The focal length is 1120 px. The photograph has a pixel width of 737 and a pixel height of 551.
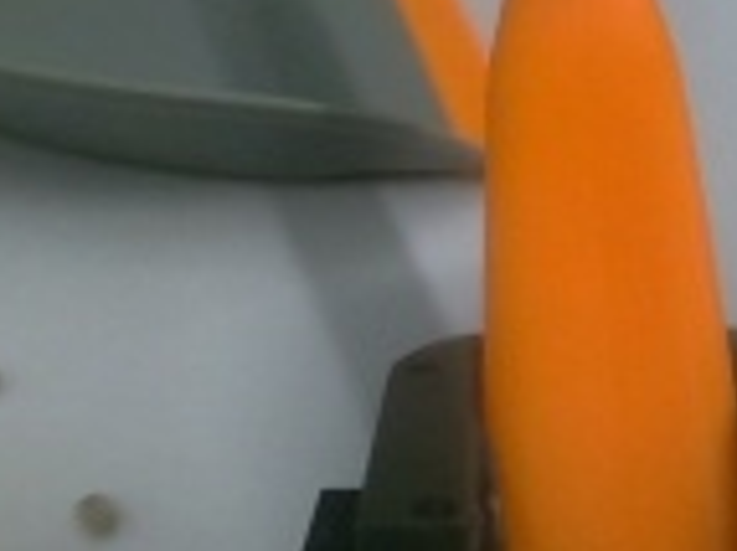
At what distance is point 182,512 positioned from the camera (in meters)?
0.153

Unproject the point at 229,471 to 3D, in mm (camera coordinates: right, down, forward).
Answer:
(-19, 27, 158)

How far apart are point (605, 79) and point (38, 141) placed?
0.403 ft

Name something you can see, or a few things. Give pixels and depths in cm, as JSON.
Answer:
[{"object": "orange brush", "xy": [605, 388], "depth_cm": 8.3}]

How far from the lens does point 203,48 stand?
0.208 metres

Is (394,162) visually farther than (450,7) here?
No

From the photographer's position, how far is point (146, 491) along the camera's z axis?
15.5 cm

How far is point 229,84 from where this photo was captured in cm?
20.2

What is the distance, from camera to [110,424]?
0.528 feet

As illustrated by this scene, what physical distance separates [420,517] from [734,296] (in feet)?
0.429

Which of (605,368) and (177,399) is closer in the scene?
(605,368)

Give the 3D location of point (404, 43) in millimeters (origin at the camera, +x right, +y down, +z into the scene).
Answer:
(7, -43, 213)

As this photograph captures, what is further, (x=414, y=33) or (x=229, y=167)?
(x=414, y=33)

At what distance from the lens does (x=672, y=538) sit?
0.079 metres

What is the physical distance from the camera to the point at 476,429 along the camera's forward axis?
0.289ft

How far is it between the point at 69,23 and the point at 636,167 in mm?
148

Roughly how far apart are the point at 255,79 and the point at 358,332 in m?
0.054

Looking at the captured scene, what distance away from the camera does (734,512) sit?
8.1cm
